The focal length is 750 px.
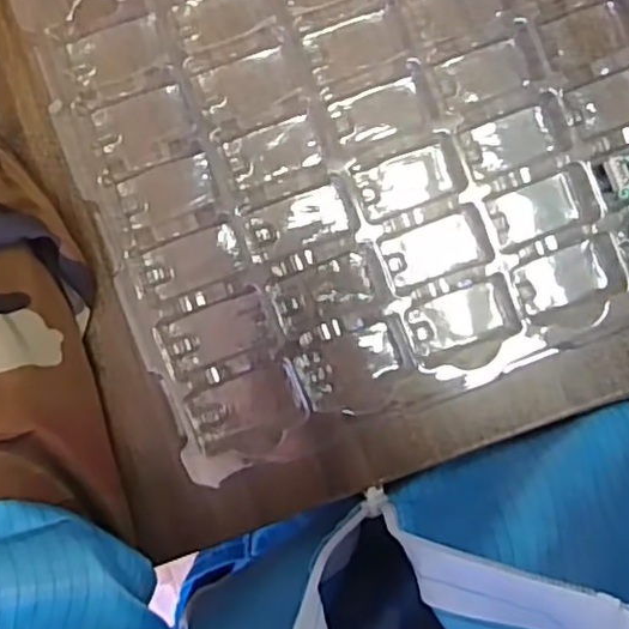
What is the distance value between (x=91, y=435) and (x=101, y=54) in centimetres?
14.9

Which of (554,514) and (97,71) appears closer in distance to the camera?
(554,514)

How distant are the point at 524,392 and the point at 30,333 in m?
0.190

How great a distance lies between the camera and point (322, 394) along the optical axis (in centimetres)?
30.4

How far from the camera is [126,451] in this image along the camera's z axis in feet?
1.016

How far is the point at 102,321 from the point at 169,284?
0.030m

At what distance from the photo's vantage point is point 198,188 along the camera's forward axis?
302 mm

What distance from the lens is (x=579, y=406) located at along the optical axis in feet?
1.009

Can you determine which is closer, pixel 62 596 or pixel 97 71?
pixel 62 596

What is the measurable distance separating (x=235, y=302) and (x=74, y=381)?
66 mm

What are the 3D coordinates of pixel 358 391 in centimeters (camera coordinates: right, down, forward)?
(1.8, 3.0, 30.4)

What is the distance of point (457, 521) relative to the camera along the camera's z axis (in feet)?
0.883

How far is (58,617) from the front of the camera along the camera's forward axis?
10.03 inches

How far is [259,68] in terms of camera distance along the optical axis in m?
0.300

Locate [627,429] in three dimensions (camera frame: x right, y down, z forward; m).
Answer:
(0.125, 0.045, 0.298)

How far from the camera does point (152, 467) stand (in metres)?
0.311

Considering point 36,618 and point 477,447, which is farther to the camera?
point 477,447

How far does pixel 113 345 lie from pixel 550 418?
0.180m

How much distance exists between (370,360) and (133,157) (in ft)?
0.413

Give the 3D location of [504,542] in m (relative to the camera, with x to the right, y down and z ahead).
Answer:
(0.061, 0.072, 0.243)

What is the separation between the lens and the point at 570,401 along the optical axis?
1.008 feet
